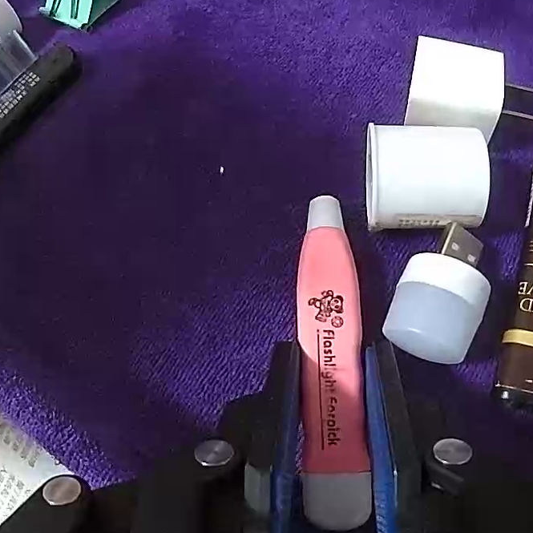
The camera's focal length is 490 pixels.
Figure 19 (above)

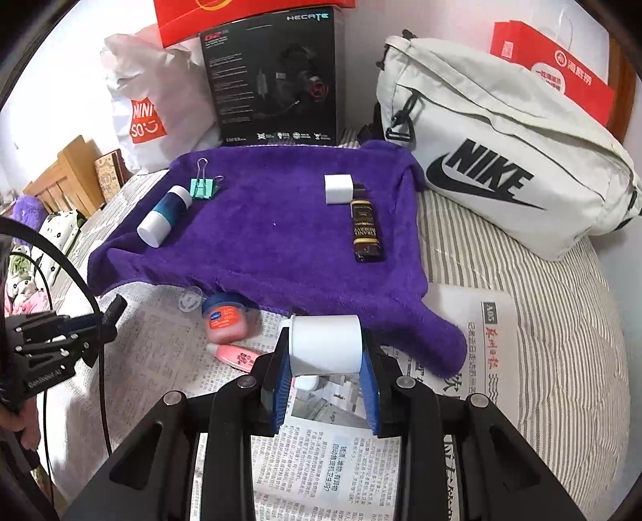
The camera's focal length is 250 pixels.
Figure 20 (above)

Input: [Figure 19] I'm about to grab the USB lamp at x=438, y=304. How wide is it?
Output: About 0.9 inches
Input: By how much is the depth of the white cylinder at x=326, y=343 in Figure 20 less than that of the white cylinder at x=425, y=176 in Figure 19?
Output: 0.9 inches
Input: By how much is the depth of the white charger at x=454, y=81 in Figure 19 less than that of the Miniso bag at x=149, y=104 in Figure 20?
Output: 3.8 inches
